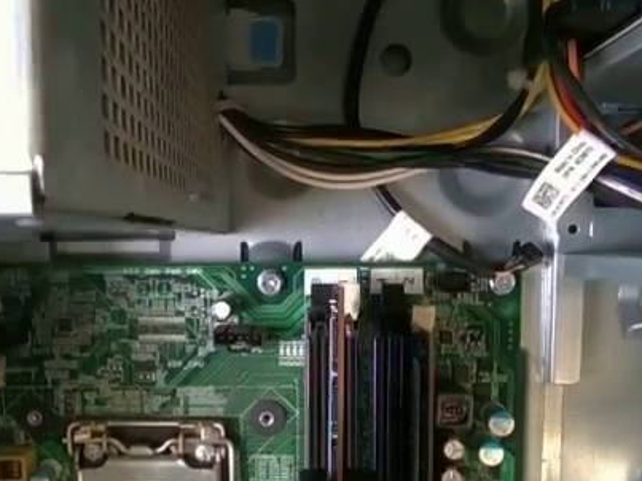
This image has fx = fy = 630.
| the surface at (247, 123) to the surface at (147, 155) straight line | 90 mm |
| the surface at (454, 199) or the surface at (147, 155) farther away | The surface at (454, 199) |
| the surface at (610, 381) distance from lens | 218 mm |
| the surface at (583, 171) to the surface at (356, 335) straight line | 76 mm |
| the surface at (247, 123) observed depth | 182 mm |
| d(the surface at (571, 303), the surface at (610, 381)) | 36 mm |
| depth separation the surface at (583, 171) to the surface at (571, 303) | 33 mm |
